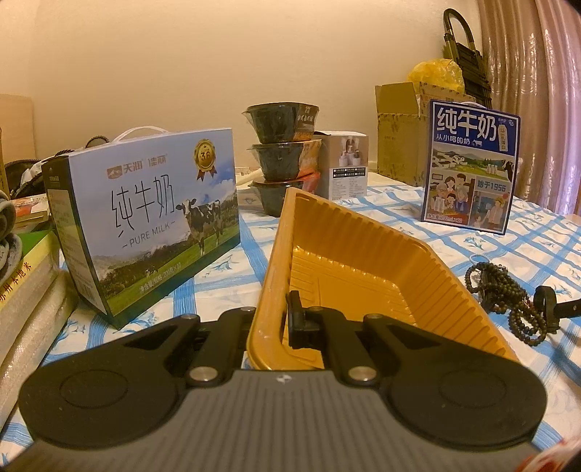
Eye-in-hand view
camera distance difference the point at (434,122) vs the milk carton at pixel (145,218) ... 0.203 m
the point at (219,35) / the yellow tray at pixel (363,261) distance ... 1.172 m
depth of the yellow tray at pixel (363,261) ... 0.343 m
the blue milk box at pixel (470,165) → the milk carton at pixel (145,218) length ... 0.622 m
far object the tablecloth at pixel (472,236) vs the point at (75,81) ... the point at (75,81)
